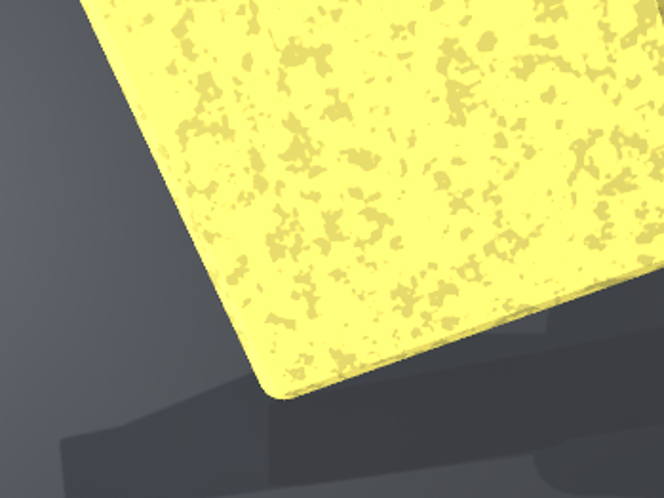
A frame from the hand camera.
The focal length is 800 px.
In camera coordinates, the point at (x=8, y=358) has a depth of 0.139m.
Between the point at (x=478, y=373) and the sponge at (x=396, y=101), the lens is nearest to the sponge at (x=396, y=101).
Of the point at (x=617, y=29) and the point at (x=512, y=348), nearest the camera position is the point at (x=617, y=29).
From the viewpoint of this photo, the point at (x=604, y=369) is 0.143m away.
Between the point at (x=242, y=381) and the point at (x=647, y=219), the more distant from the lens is the point at (x=242, y=381).
